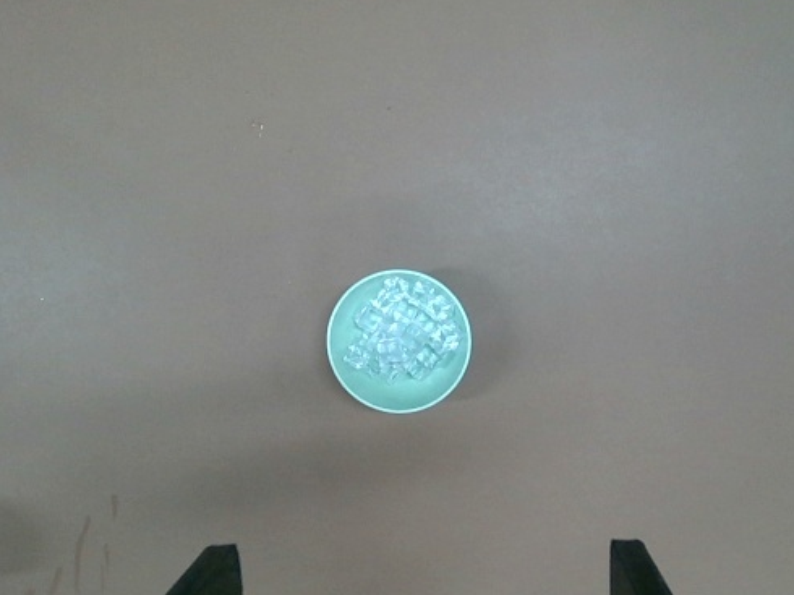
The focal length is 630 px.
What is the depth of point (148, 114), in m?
0.614
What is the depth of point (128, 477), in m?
0.651
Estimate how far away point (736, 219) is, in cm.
62.3
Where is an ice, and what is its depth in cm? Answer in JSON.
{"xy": [404, 338], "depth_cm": 61.0}
